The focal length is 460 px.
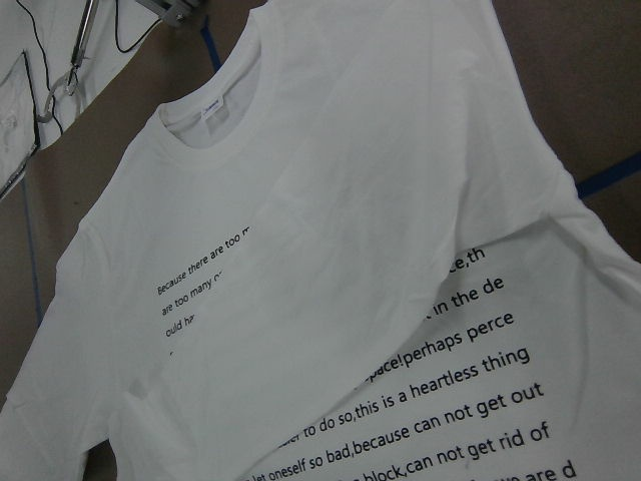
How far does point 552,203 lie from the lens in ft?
0.907

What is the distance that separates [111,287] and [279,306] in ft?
0.812

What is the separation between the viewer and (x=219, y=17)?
48.8 centimetres

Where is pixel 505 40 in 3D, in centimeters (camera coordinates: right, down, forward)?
(12.3, -13.3, 31.1)

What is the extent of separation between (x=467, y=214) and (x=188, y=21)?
38.9 cm

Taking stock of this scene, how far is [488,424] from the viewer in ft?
0.953

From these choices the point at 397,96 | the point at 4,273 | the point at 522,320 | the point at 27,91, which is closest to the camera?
the point at 522,320

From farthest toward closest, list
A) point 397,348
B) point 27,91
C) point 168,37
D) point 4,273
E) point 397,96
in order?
point 27,91
point 4,273
point 168,37
point 397,96
point 397,348

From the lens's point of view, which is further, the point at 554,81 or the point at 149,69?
the point at 149,69

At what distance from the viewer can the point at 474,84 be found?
0.313 metres

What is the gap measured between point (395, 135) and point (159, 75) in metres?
0.323

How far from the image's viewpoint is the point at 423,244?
1.053 ft

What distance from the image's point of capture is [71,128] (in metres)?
0.633

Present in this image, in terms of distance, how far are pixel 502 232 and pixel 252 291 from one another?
219mm

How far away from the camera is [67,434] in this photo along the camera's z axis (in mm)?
546

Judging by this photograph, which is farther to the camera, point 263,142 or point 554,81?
point 263,142

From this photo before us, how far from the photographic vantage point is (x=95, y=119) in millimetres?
602

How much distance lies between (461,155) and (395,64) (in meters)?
0.102

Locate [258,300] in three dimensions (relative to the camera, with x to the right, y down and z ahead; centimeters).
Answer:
(-5.6, 5.4, 41.0)

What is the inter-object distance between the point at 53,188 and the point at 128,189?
179mm

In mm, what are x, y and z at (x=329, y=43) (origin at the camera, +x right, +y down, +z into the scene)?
(6, -170, 404)

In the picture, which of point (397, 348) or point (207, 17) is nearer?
point (397, 348)

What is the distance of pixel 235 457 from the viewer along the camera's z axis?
0.397 metres
